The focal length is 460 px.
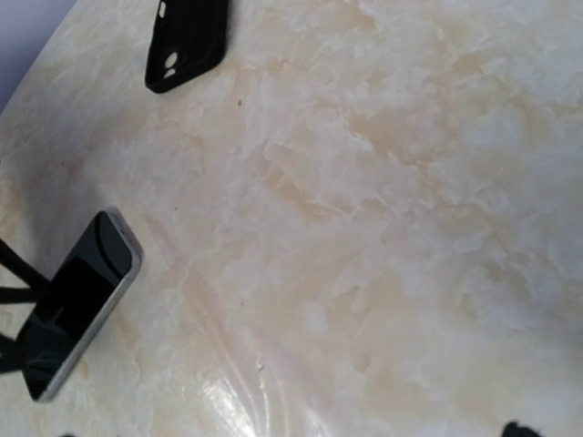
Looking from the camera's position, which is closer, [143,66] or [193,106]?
[193,106]

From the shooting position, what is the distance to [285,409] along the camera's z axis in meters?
0.214

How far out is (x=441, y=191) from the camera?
0.679 ft

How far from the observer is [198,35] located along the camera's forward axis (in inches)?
13.68

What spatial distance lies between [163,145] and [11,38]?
423 mm

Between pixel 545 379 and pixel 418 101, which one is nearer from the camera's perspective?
pixel 545 379

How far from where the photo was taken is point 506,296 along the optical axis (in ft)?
0.581

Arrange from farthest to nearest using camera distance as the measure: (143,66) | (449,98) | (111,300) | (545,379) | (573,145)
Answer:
(143,66) > (111,300) > (449,98) > (573,145) > (545,379)

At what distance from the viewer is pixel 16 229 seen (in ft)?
1.413

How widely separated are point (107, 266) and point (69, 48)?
0.331m

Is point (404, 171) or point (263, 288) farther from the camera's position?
point (263, 288)

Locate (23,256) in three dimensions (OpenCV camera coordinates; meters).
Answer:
(-0.251, 0.036, 0.406)

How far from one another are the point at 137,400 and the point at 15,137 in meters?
0.404

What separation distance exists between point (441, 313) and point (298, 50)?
18.7 centimetres

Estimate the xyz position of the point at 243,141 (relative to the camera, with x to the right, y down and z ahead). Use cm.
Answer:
(-2.7, -4.8, 28.8)

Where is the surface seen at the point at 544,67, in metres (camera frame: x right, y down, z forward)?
(0.121, -0.071, 0.196)

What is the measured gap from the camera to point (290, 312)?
0.755 feet

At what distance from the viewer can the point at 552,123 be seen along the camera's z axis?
187mm

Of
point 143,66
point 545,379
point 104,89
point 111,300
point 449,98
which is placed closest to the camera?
point 545,379

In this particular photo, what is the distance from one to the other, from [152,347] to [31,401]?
0.150 meters

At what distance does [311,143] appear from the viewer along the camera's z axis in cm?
25.8

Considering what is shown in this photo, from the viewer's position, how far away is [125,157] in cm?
35.7

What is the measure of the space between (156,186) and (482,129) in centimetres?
21.8
